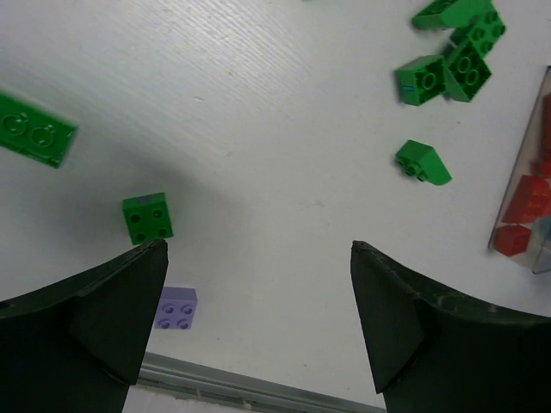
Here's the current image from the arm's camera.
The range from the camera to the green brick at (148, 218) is 25.3 cm.
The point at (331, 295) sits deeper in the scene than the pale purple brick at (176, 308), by 8.3 cm.
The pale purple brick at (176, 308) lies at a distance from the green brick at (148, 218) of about 8.9 cm.
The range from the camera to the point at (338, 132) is 29.9 cm.
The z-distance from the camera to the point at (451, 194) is 37.9 cm.
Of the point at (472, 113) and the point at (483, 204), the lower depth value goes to the point at (472, 113).
